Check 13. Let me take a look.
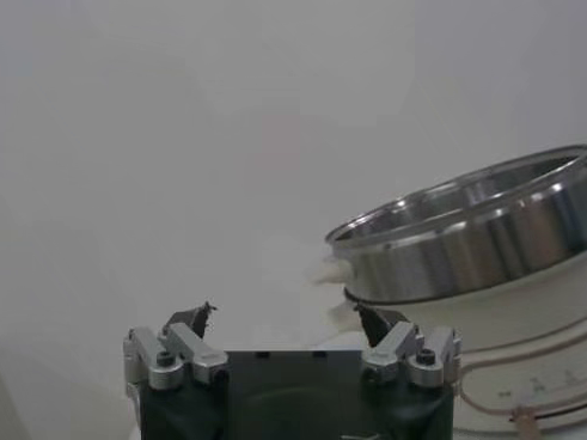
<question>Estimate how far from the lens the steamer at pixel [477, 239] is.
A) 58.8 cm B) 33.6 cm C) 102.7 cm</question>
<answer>B)</answer>
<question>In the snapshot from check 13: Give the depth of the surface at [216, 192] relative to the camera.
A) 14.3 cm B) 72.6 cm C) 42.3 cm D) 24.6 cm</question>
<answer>B)</answer>
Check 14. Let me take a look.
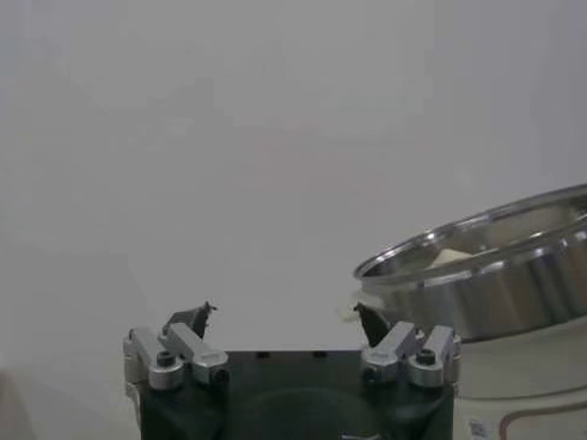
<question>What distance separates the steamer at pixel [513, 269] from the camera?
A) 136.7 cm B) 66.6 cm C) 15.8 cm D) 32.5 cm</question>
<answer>D)</answer>
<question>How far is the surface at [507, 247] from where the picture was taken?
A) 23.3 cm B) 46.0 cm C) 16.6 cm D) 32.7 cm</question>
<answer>D)</answer>
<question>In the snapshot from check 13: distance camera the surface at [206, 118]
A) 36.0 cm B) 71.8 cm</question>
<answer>B)</answer>
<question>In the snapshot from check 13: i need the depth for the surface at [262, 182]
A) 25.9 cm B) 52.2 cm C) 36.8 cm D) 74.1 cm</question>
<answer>D)</answer>
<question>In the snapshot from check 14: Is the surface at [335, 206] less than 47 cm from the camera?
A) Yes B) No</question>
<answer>B)</answer>
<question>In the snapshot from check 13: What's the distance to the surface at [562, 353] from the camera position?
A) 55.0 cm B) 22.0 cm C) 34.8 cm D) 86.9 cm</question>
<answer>C)</answer>
